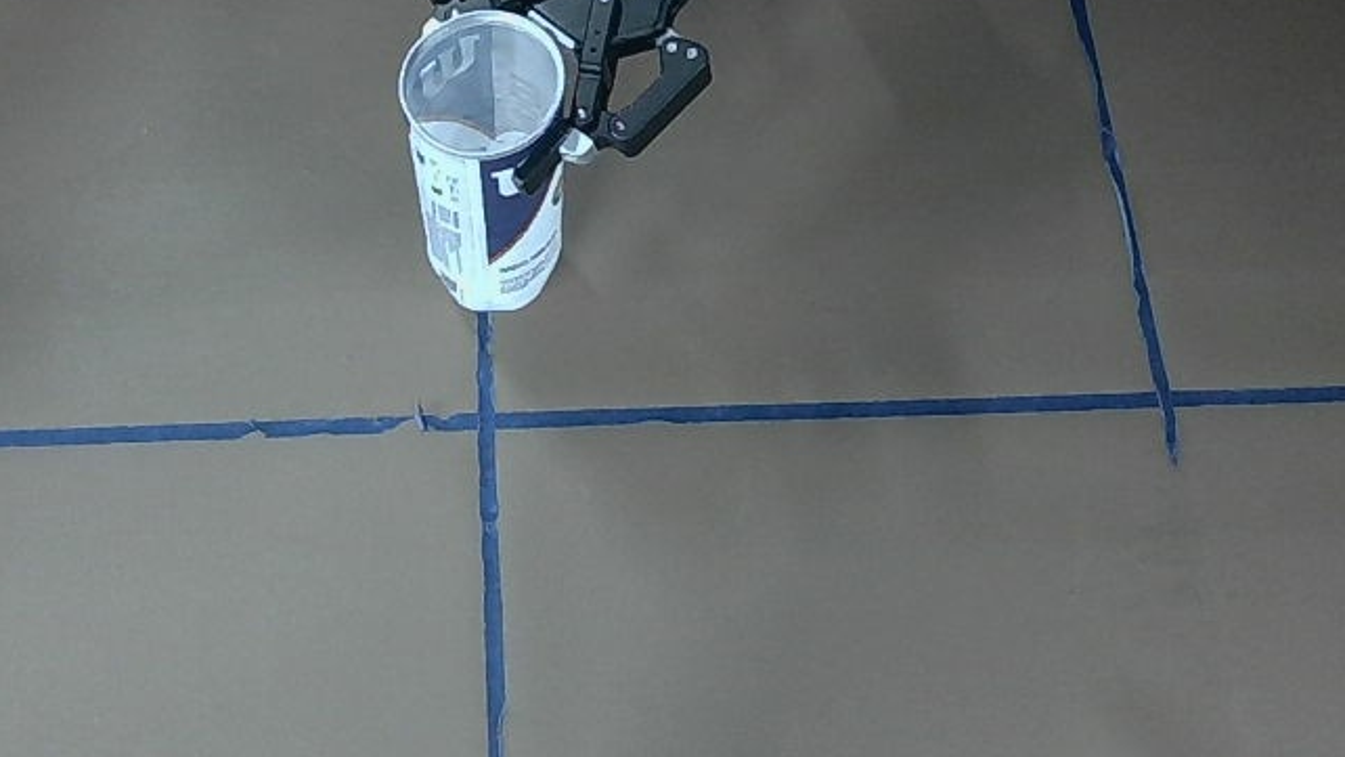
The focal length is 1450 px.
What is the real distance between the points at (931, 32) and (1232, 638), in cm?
41.3
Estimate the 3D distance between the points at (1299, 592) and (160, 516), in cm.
64.0
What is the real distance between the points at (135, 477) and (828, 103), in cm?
47.9
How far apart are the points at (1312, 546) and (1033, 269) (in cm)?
21.9
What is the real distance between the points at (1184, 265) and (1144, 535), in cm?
17.6
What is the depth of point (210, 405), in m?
0.833
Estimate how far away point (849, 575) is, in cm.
80.8
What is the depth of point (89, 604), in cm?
78.4
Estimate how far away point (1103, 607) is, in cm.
80.8
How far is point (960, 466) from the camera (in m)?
0.838
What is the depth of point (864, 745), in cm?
77.1
